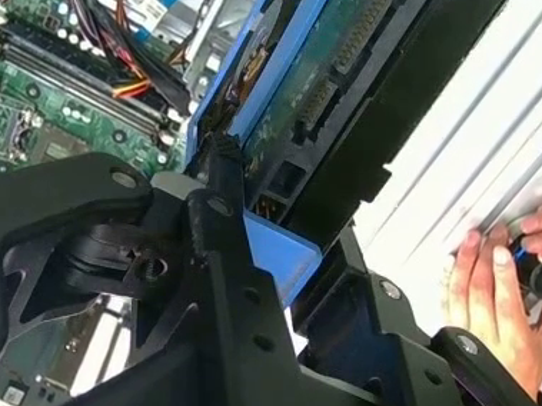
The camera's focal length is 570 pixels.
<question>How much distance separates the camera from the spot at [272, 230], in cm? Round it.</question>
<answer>12 cm</answer>
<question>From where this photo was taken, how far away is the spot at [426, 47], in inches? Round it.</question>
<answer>4 in</answer>
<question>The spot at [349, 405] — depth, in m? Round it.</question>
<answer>0.09 m</answer>
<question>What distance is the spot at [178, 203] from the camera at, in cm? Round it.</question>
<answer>12 cm</answer>
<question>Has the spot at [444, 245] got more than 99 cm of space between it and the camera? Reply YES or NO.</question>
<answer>NO</answer>
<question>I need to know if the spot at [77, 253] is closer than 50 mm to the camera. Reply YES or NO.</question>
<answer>NO</answer>
